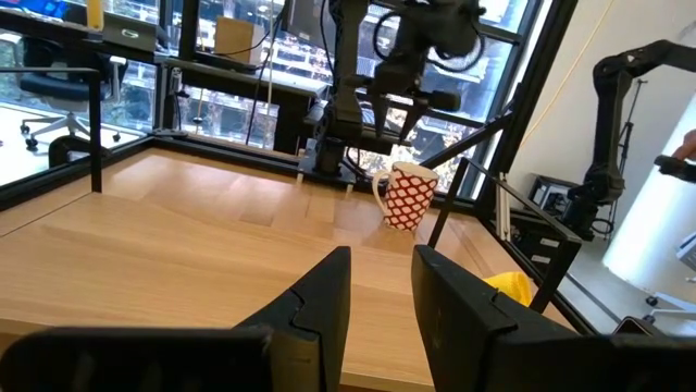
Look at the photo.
Query: Could you estimate how far point x=50, y=20 is from the camera (millimeters)?
Result: 1446
Query: How much farther than point x=164, y=315 is point x=335, y=204 from the camera (millimeters)?
Result: 418
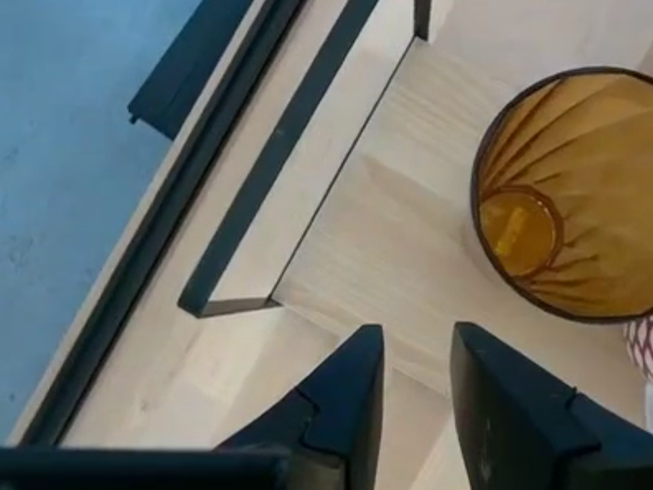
Query: Could you estimate how far point x=267, y=10 is from the camera (millimeters)?
Result: 400
Query: How much farther than point x=502, y=393 is point x=277, y=289 from the camera (millimeters)?
Result: 279
